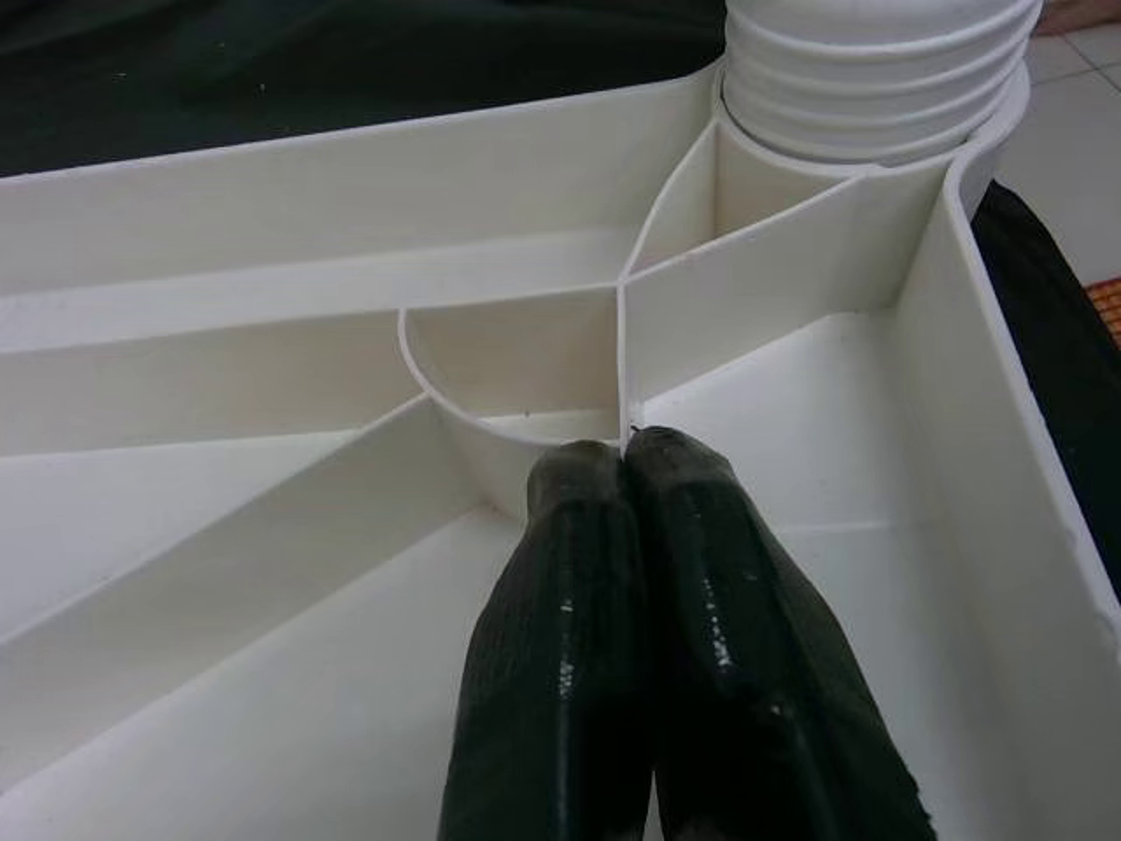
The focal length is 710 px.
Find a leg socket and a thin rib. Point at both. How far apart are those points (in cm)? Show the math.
Leg socket: at (869, 79), depth ≈ 12.2 cm
Thin rib: at (624, 351), depth ≈ 14.3 cm
Difference in the image plane ≈ 6.1 cm
Depth difference = 14.3 − 12.2 = 2.1 cm
Distance = √(difference in the image plane² + depth difference²) = √(6.1² + 2.1²) = 6.5 cm
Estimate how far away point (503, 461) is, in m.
0.129
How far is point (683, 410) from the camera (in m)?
0.152
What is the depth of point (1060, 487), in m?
0.092
